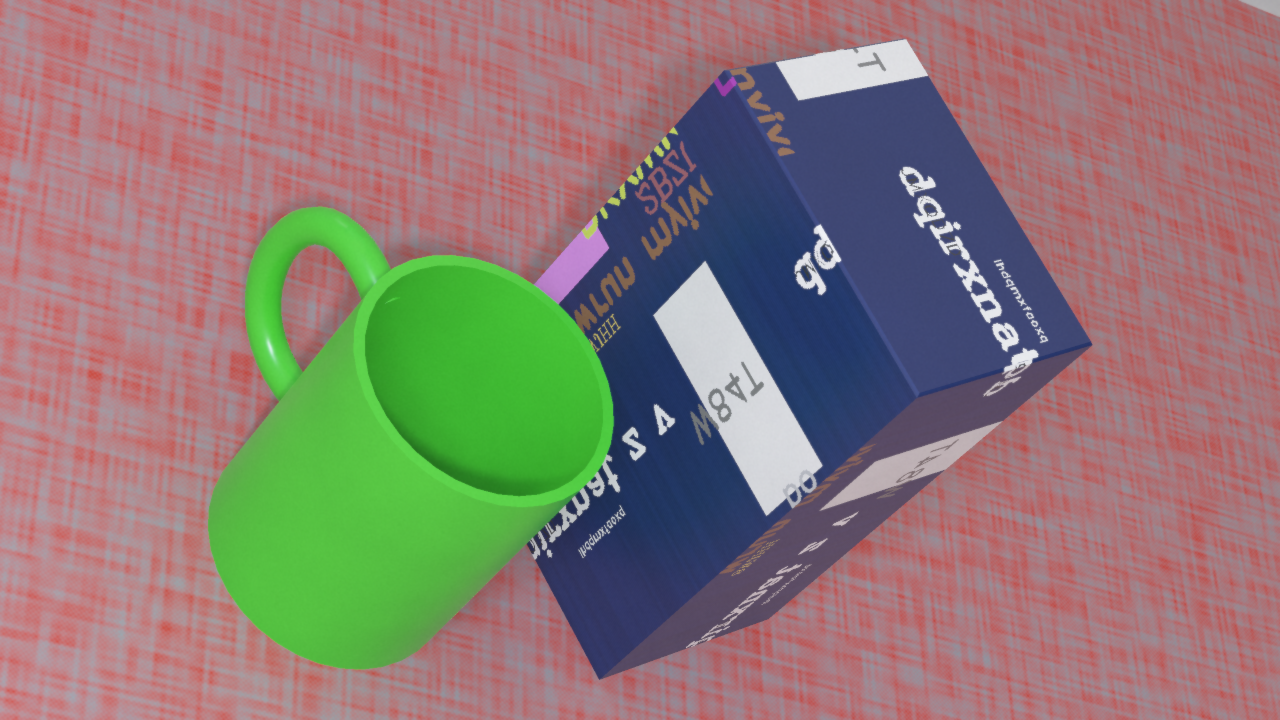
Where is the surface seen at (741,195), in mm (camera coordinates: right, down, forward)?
(25, -41, 708)

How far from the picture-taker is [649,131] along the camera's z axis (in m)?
0.917

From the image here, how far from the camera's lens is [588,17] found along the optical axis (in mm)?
931

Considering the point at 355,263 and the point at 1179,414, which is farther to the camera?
the point at 1179,414

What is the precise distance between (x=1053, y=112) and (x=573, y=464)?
0.372 meters

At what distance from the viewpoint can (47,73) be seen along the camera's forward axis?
802 millimetres

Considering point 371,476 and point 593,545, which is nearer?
point 371,476

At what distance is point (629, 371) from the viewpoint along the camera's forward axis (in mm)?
753

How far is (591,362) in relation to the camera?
723mm

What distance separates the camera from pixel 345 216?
725 millimetres

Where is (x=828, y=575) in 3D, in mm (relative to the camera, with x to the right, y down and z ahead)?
(57, 65, 854)

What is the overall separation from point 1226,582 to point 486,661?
11.55 inches

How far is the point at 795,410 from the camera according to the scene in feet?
2.326

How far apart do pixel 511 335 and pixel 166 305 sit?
0.349 ft

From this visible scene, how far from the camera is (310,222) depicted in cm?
72.7

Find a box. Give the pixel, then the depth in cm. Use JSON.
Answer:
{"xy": [786, 344], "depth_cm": 70.7}

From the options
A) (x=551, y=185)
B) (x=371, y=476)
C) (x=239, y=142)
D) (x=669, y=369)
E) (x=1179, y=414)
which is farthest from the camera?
(x=1179, y=414)

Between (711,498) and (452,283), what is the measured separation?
8.8 centimetres
